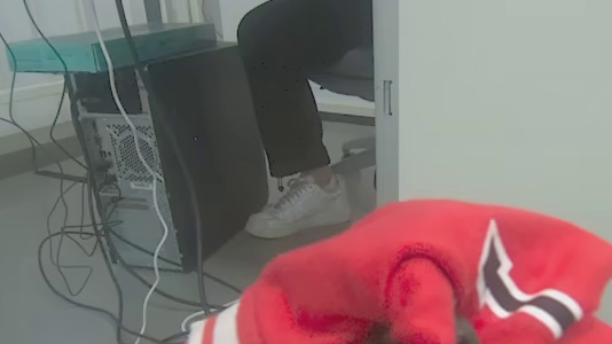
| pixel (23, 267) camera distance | 155.0 centimeters. |
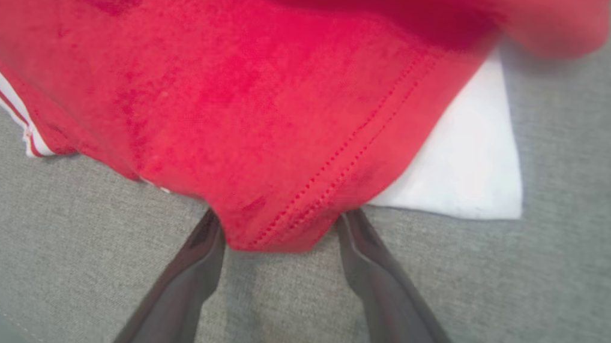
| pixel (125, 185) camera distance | 12.7 centimeters. |
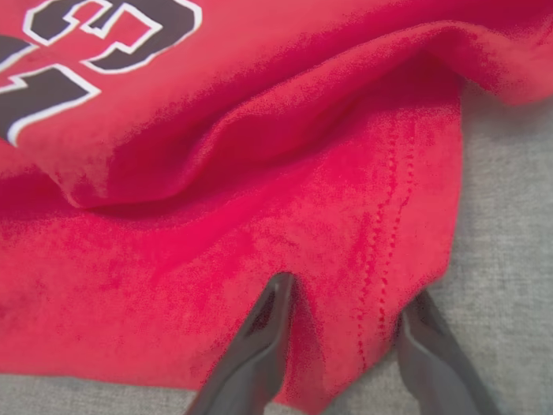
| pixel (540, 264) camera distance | 7.9 centimeters. |
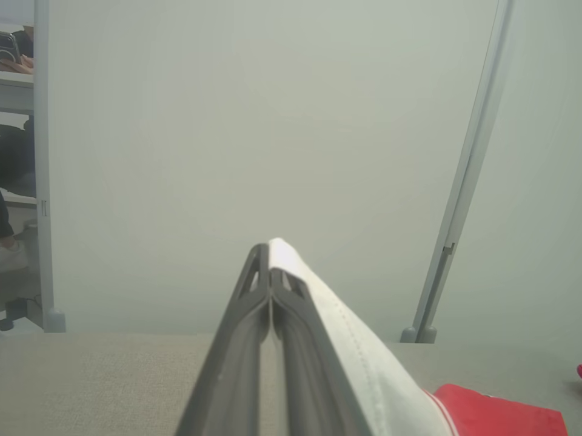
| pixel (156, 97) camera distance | 61.0 centimeters. |
